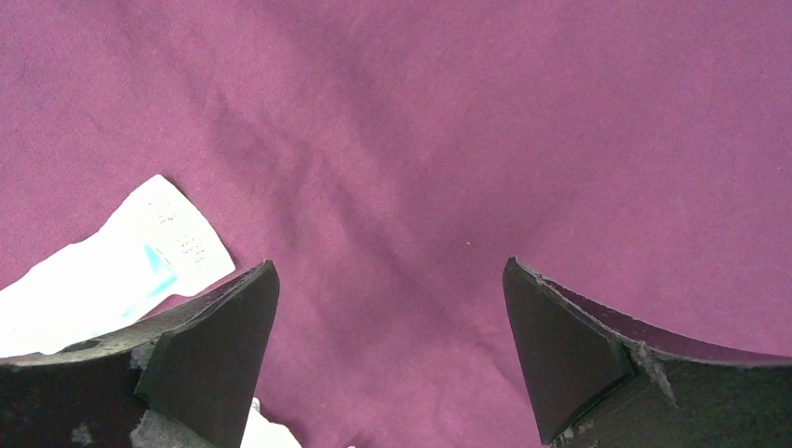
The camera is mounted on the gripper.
Q1. How much left-right adjustment before the fingers are lined up with the purple cloth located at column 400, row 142? No need to be exact.
A1. right 5 millimeters

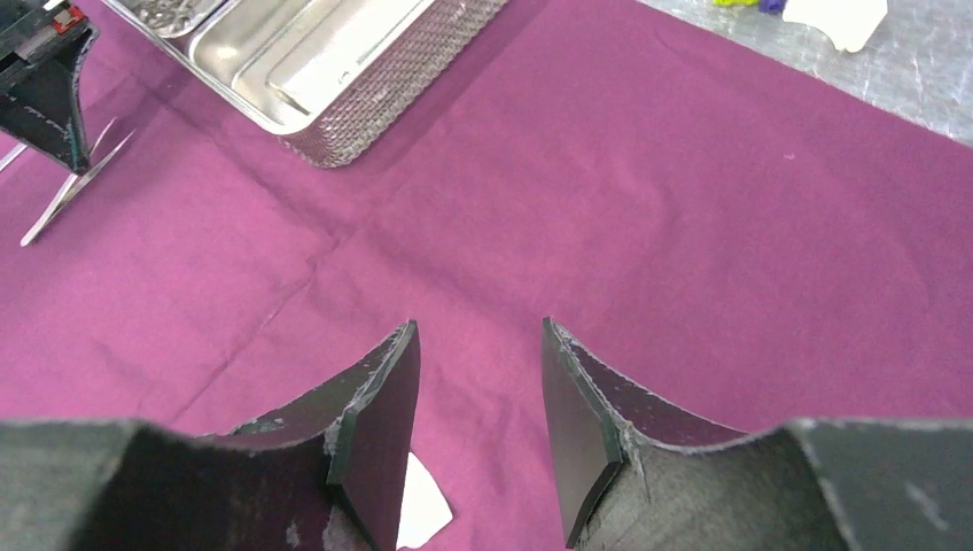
Q2. How much left-right adjustment before the fingers are lined up with the purple cloth located at column 660, row 200? No need to be exact.
A2. right 117 millimeters

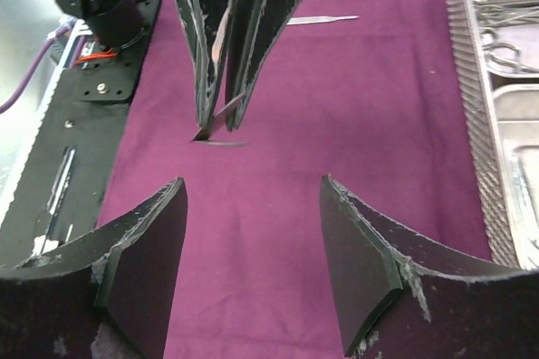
Q3. How much left-right adjustment before the fingers are lined up with the purple cloth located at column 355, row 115? No need to be exact.
A3. right 98 millimeters

